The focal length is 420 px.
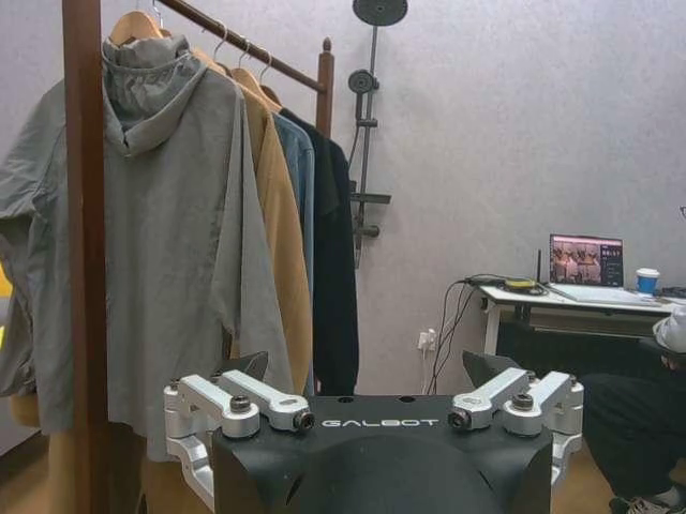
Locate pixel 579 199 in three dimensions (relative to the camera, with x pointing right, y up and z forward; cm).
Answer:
(117.2, 31.5, 210.5)

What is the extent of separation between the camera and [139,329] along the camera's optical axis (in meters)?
0.721

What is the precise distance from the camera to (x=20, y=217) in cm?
73.5

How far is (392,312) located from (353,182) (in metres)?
0.704

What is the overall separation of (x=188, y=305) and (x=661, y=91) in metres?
2.397

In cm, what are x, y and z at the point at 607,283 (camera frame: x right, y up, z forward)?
(120.5, -9.5, 193.3)

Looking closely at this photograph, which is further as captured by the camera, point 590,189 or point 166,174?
point 590,189

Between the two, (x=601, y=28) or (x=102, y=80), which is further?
(x=601, y=28)

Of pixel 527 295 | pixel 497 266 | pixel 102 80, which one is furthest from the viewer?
pixel 497 266

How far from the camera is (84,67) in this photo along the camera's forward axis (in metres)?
0.637

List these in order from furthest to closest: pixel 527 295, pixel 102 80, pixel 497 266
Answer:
1. pixel 497 266
2. pixel 527 295
3. pixel 102 80

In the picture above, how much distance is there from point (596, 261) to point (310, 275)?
1626 millimetres

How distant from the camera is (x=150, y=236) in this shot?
690 millimetres

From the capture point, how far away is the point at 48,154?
2.500ft

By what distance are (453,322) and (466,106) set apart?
3.582ft

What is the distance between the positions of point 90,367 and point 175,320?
6.33 inches

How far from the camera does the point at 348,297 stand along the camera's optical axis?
3.245 feet

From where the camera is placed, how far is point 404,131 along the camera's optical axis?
2.125 metres

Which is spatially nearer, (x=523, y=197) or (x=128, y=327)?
(x=128, y=327)

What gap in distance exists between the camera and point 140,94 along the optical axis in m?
0.667

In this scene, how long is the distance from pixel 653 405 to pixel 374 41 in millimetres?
1858

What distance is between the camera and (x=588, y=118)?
205.9cm

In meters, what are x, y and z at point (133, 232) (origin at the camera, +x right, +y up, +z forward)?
(-0.355, 0.050, 0.711)
